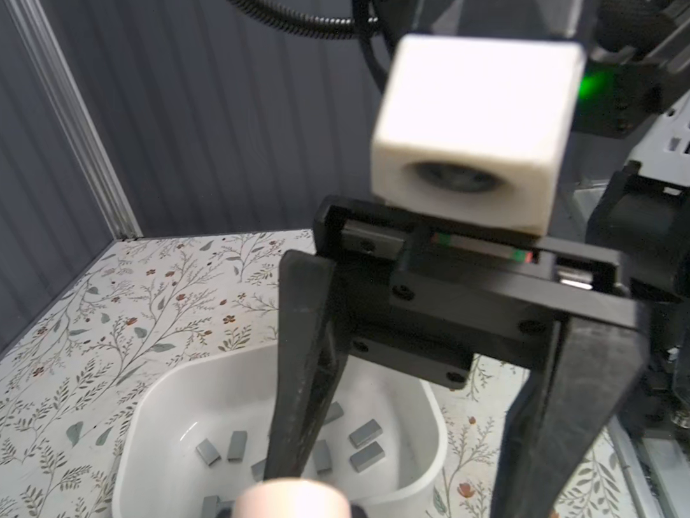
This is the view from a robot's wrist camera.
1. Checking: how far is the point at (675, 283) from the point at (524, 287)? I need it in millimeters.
Just about 266 millimeters.
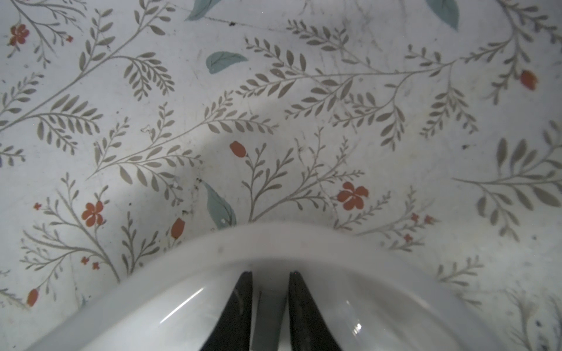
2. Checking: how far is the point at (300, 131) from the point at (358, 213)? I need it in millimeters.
Just about 50 millimeters.
